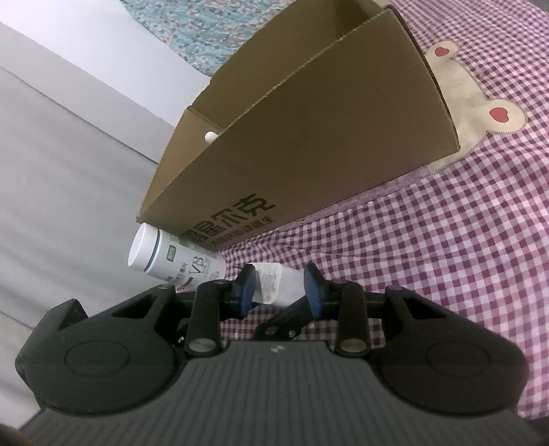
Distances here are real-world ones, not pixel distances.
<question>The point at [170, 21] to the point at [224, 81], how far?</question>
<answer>Roughly 126.5 centimetres.</answer>
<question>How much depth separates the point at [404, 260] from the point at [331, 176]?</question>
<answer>The point at [331, 176] is 4.7 centimetres farther back.</answer>
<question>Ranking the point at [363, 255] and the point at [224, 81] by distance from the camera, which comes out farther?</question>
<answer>The point at [224, 81] is the more distant one.</answer>
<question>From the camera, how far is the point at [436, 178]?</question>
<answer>Around 14.8 centimetres.</answer>
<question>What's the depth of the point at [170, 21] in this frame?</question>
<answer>It's 106.5 centimetres away.</answer>
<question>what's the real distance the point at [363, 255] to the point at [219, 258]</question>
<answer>It comes to 19.6 centimetres.</answer>
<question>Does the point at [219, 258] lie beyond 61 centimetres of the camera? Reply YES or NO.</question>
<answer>NO</answer>
